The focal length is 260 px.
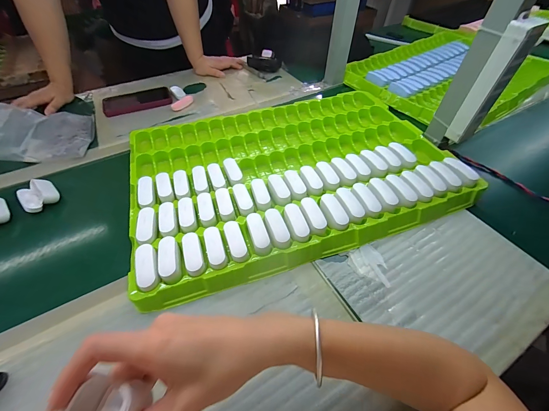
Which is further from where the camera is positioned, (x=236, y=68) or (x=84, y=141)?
(x=236, y=68)

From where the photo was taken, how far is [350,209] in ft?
1.293

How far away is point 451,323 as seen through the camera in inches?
12.72

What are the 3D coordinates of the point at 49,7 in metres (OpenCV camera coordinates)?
(-0.535, -0.472, 0.612)

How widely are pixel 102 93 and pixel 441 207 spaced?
0.881 metres

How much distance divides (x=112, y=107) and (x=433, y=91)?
2.759 ft

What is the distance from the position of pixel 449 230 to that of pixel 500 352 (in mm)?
170

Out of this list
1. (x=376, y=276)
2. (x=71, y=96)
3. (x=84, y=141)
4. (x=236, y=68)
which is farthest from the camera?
(x=236, y=68)

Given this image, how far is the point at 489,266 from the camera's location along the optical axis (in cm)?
37.6

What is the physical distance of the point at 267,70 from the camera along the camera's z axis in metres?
0.802

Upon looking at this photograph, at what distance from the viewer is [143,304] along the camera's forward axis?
0.322m

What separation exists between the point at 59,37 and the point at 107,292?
2.284ft

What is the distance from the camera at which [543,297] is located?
345 mm

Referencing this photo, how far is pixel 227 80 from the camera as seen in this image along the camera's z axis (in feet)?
2.527

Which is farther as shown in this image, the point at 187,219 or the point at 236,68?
the point at 236,68

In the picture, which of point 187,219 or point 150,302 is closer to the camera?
point 150,302

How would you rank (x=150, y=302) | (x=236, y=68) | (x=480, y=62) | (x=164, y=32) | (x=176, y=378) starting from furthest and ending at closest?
(x=164, y=32), (x=236, y=68), (x=480, y=62), (x=150, y=302), (x=176, y=378)

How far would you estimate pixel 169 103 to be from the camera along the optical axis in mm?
686

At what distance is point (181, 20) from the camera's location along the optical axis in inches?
28.17

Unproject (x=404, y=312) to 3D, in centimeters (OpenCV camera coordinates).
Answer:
(16.8, 13.8, 33.1)

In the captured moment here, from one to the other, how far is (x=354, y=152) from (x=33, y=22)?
802 millimetres

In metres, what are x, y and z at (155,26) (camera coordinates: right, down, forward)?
(-0.430, -0.647, 0.928)

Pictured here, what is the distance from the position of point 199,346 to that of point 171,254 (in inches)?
7.71
